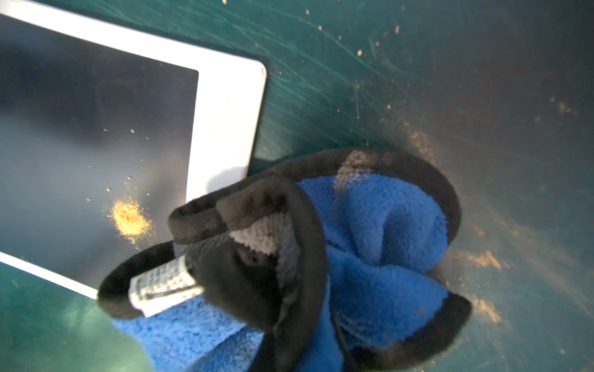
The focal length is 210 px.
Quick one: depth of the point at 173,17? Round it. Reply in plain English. The distance from the camera to the point at 173,17 is 0.08 metres.
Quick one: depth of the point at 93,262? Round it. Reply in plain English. The distance from the camera to the point at 93,262 is 0.13 metres.
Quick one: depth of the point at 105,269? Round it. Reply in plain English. The distance from the camera to the point at 105,269 is 0.13 metres.
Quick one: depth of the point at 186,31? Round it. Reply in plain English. The distance from the camera to the point at 186,31 is 0.08 metres.
